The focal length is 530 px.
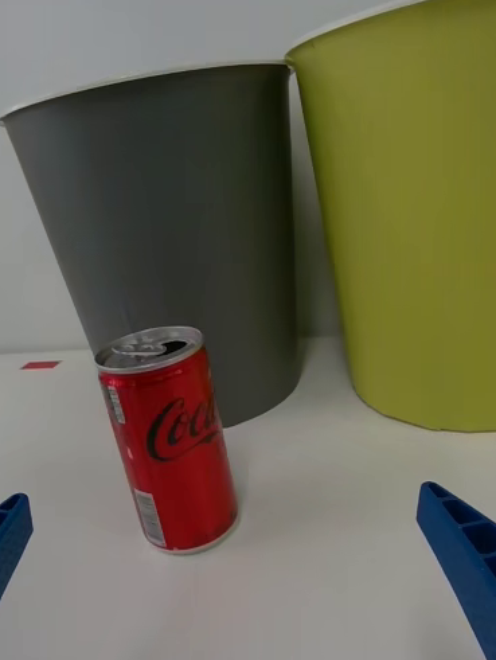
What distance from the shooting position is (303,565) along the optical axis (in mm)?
242

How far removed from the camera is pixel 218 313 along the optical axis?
1.134 ft

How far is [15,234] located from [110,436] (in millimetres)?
297

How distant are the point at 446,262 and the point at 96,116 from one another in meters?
0.20

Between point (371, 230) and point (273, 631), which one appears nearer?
point (273, 631)

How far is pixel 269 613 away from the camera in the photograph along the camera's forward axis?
0.716 ft

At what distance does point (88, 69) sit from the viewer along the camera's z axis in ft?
1.56

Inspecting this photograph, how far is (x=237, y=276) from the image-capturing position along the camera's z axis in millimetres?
343

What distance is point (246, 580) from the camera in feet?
0.78

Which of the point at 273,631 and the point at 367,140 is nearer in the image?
the point at 273,631

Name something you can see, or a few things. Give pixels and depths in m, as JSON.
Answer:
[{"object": "small red can", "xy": [167, 441], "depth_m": 0.233}, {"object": "gray bin", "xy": [167, 215], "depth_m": 0.313}, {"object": "light green bin", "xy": [442, 202], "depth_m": 0.273}]

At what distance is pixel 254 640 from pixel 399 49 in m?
0.27

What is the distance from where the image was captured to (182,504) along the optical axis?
0.25 meters

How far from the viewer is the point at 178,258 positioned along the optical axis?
325mm

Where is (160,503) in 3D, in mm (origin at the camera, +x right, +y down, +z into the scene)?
(-41, 82, 245)

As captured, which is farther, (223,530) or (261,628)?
(223,530)

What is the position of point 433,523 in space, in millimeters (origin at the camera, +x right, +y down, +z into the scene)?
(53, 55, 149)

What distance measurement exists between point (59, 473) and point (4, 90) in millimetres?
380
